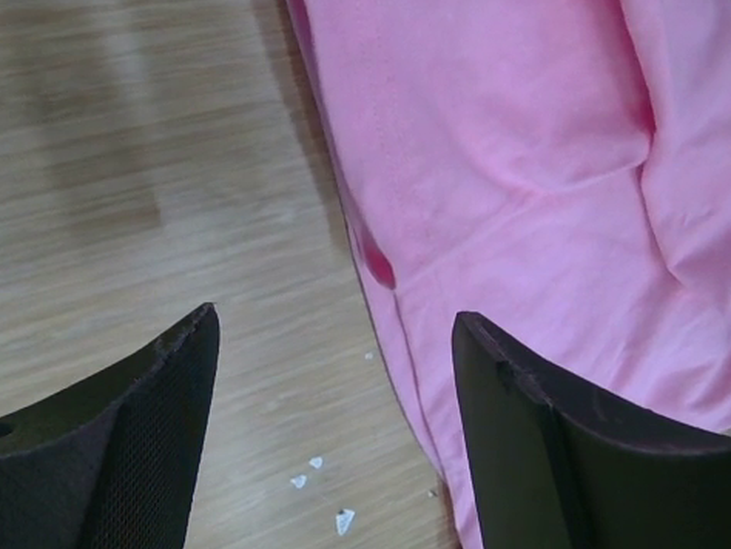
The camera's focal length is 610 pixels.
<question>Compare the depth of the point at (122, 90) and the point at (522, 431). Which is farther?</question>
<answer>The point at (122, 90)</answer>
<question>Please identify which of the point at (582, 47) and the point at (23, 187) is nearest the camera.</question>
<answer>The point at (23, 187)</answer>
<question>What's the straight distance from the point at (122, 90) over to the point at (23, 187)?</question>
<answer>3.4cm</answer>
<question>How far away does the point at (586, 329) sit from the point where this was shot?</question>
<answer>28.2cm</answer>
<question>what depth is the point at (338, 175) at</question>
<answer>17.9cm</answer>
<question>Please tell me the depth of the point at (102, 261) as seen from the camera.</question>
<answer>16.4cm</answer>
